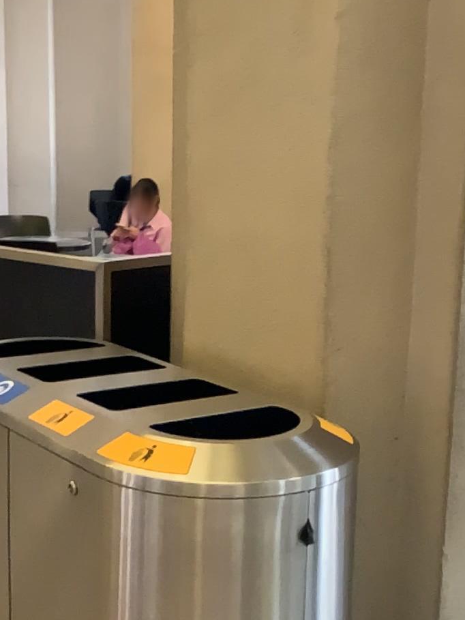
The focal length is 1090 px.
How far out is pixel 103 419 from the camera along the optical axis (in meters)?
2.05

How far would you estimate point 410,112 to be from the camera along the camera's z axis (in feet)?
7.32

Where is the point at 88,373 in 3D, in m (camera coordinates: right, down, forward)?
(-0.32, 0.14, 2.41)

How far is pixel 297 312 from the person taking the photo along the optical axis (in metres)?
2.35

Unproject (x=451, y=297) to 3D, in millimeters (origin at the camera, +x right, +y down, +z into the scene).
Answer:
(437, -26, 2177)

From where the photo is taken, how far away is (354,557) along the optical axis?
242cm

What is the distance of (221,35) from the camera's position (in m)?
2.49

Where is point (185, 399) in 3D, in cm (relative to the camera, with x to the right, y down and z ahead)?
(-10, 19, 228)

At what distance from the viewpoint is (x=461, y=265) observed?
84.6 inches

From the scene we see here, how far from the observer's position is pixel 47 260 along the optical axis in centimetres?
306

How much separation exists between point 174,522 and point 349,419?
658 millimetres

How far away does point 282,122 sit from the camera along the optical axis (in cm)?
234

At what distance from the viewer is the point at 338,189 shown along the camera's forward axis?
223 centimetres
